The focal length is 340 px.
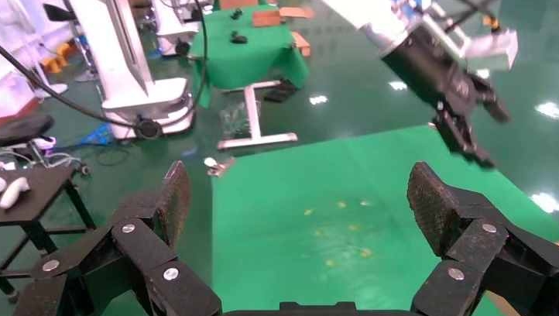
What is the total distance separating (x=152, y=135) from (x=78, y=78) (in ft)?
4.833

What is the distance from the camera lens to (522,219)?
614 mm

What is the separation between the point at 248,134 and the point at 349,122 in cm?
67.2

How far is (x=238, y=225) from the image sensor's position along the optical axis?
2.086 ft

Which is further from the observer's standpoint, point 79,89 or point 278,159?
point 79,89

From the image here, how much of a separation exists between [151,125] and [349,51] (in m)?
2.045

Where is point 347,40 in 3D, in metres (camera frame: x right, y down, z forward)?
(0.711, -1.232, 3.523)

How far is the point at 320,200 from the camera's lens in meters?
0.677

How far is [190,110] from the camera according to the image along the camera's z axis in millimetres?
2393

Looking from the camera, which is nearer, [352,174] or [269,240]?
[269,240]

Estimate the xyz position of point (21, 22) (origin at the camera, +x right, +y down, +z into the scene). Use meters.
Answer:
(-2.113, -1.106, 2.689)

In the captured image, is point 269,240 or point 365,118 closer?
point 269,240

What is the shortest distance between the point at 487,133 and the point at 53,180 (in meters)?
2.082

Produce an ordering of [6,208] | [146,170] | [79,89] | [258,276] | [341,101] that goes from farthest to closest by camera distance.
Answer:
[79,89] > [341,101] > [146,170] > [6,208] > [258,276]

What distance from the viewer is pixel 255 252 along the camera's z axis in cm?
58.1

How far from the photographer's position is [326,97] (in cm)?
257.3

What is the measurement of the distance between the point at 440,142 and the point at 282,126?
148.5 cm

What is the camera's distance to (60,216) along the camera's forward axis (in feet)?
5.619

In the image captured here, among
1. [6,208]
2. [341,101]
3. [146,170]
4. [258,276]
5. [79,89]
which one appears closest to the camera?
[258,276]

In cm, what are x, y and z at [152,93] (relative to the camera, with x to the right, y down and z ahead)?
(-86.8, -44.4, 229.2)

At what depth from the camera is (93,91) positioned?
289.0 cm

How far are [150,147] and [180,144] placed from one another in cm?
20.1

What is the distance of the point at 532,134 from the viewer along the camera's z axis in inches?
71.67
